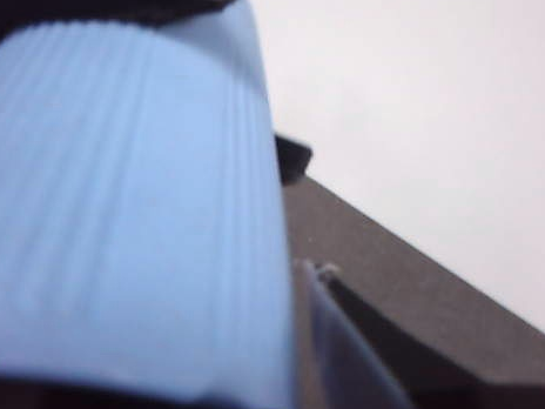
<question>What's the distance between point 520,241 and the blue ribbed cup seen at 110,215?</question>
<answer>Around 83.1 centimetres</answer>
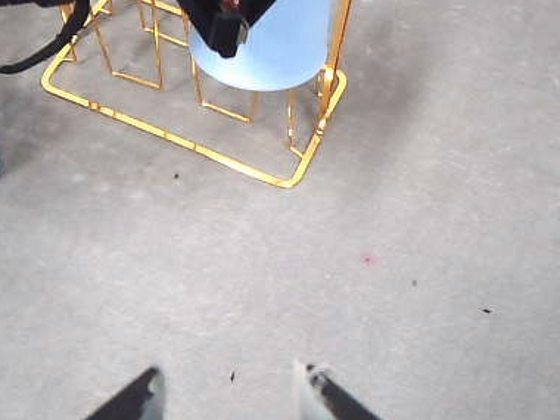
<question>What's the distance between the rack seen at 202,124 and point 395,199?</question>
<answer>Around 16.4 centimetres</answer>
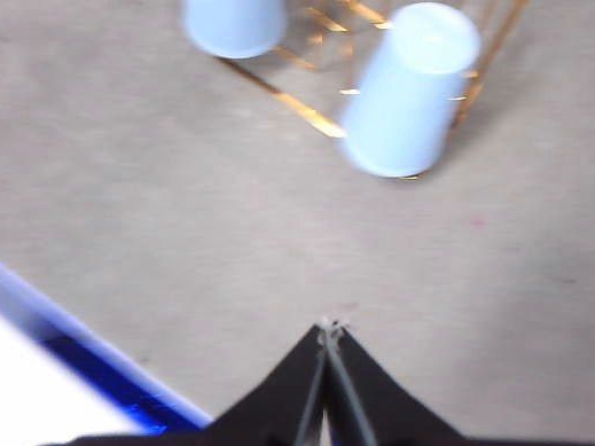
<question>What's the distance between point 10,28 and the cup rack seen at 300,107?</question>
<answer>Around 26.6 centimetres</answer>
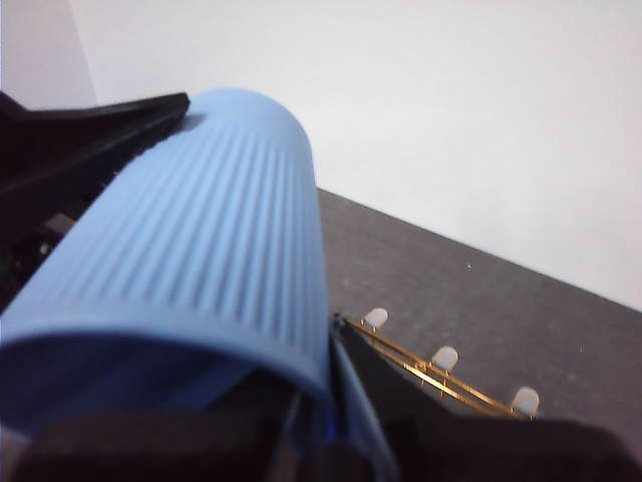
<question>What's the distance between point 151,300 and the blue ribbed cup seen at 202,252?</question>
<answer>Around 1.7 centimetres</answer>
